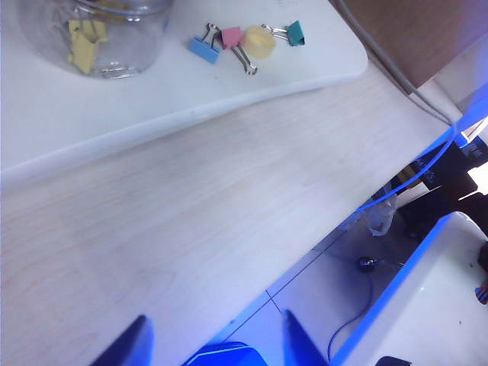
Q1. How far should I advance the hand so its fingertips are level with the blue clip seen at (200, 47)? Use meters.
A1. I'd say 0.259 m.

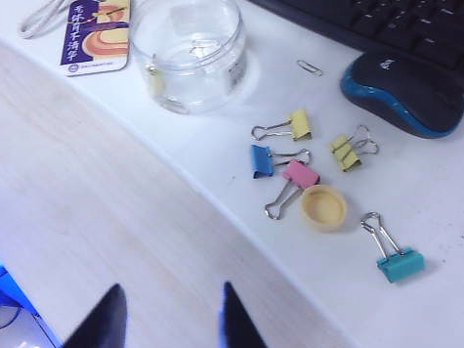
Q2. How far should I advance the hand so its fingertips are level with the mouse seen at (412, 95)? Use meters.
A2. I'd say 0.245 m.

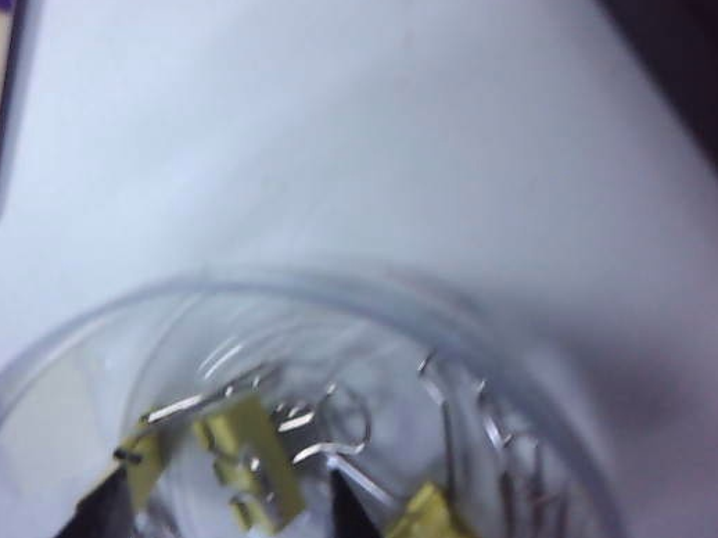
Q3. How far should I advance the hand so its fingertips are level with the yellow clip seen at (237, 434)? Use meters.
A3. I'd say 0.027 m.

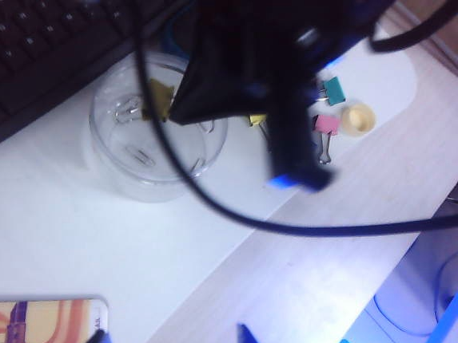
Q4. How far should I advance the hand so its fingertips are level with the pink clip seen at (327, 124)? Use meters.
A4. I'd say 0.294 m.

